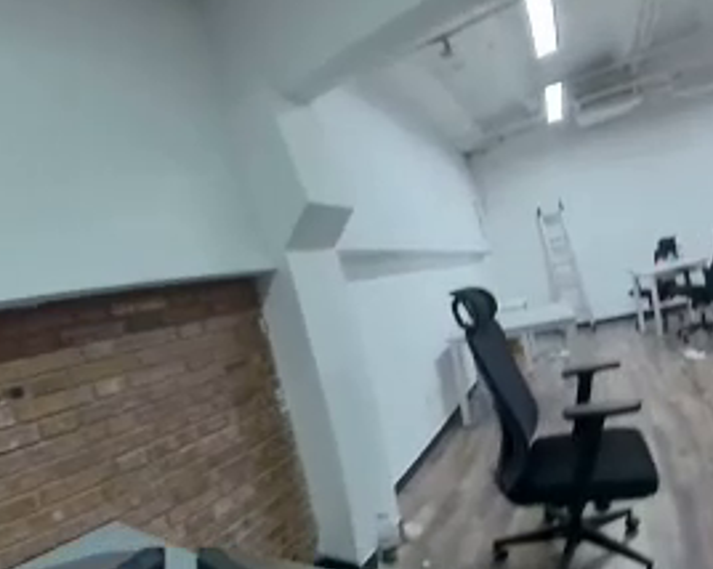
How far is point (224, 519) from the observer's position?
1253mm

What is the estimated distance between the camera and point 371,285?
2.804 meters

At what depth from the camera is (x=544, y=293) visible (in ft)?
21.762

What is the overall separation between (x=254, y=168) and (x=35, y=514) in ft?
4.954

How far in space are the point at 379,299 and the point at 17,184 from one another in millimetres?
2344

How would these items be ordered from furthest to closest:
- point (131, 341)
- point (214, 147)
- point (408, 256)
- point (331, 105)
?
point (408, 256), point (331, 105), point (214, 147), point (131, 341)

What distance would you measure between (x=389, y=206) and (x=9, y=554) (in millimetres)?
2996

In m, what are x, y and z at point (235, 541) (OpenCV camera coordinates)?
(-0.380, 0.950, 1.271)

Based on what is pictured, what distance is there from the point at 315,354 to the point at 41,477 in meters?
1.118

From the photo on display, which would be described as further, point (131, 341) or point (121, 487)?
point (131, 341)

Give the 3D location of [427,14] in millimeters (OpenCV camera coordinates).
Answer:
(333, -1011, 1533)

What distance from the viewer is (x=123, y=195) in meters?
1.083

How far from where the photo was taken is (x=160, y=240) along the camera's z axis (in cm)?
116.4

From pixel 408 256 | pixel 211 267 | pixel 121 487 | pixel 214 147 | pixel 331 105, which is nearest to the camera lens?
pixel 121 487

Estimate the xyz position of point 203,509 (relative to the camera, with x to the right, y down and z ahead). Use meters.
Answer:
(-0.474, 0.775, 1.182)

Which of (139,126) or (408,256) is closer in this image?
(139,126)

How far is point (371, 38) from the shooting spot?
5.184ft

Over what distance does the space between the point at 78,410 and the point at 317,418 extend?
996 mm

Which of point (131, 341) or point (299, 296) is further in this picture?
point (299, 296)

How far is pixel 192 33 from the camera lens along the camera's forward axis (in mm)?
1673

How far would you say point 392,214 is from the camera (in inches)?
122.61

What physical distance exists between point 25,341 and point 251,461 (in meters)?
0.979

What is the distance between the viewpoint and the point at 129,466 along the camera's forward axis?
3.211 feet
